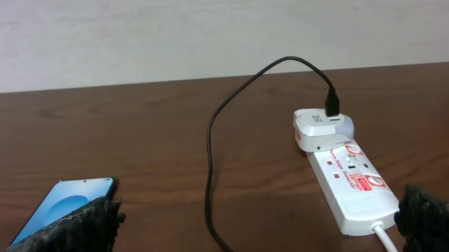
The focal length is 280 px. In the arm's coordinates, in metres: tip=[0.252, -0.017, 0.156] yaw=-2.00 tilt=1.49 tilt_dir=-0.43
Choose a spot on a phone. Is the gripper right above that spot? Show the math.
Phone: at (64, 206)
Going straight down, the gripper lands: below the image
Gap right in the image ≈ -0.212 m
Gap up in the image ≈ 0.157 m
Image right, in the arm's axes = (cos(yaw), sin(yaw)) = (cos(-2.00), sin(-2.00)) = (-0.416, -0.909)
Image up, in the arm's axes = (-sin(yaw), cos(yaw)) = (0.909, -0.416)
Move = gap right × image right + gap up × image up = -0.212 × (-0.416, -0.909) + 0.157 × (0.909, -0.416) = (0.231, 0.127) m
Target = tip + move = (0.252, -0.017) + (0.231, 0.127) = (0.483, 0.110) m
Length of the move = √(0.231² + 0.127²) = 0.264 m
Lined up (within 0.02 m)? 0.264 ≥ 0.02, so no
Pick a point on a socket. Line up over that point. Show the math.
Socket: at (348, 177)
Going straight down, the gripper lands: below the image
Gap right in the image ≈ 0.104 m
Gap up in the image ≈ 0.173 m
Image right, in the arm's axes = (cos(yaw), sin(yaw)) = (cos(-2.00), sin(-2.00)) = (-0.416, -0.909)
Image up, in the arm's axes = (-sin(yaw), cos(yaw)) = (0.909, -0.416)
Move = gap right × image right + gap up × image up = 0.104 × (-0.416, -0.909) + 0.173 × (0.909, -0.416) = (0.114, -0.167) m
Target = tip + move = (0.252, -0.017) + (0.114, -0.167) = (0.366, -0.184) m
Length of the move = √(0.114² + (-0.167)²) = 0.202 m
Lined up before moving (within 0.02 m)? 0.202 ≥ 0.02, so no
